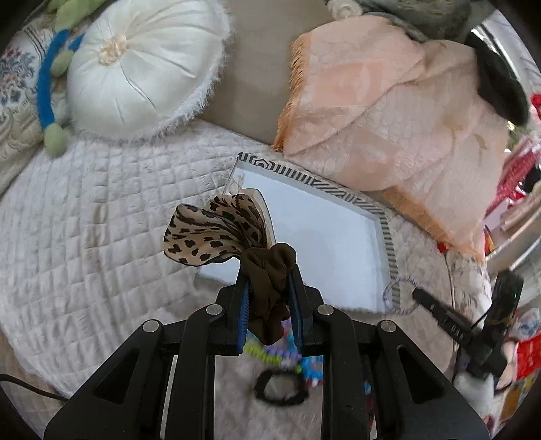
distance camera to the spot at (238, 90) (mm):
400
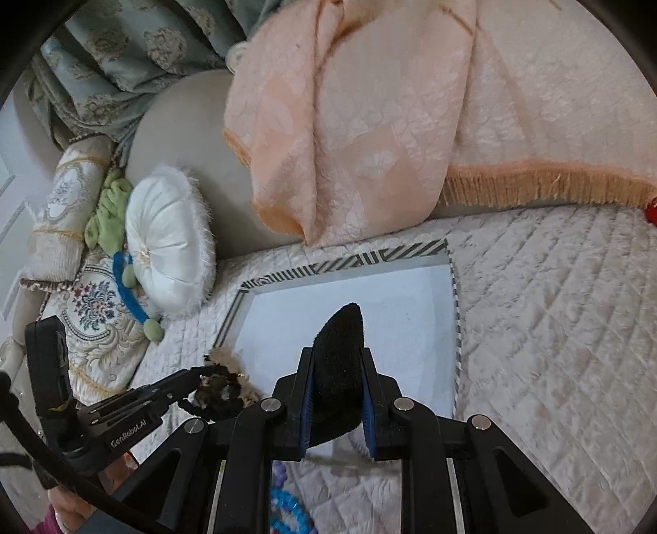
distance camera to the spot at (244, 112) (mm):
330
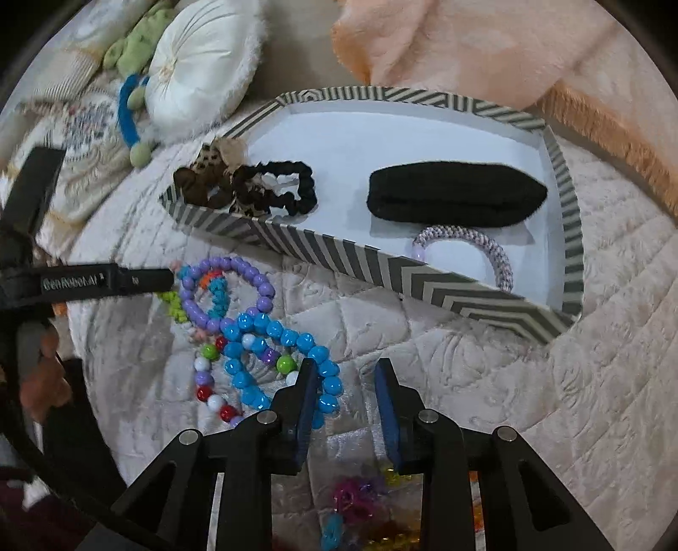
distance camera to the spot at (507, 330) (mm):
115
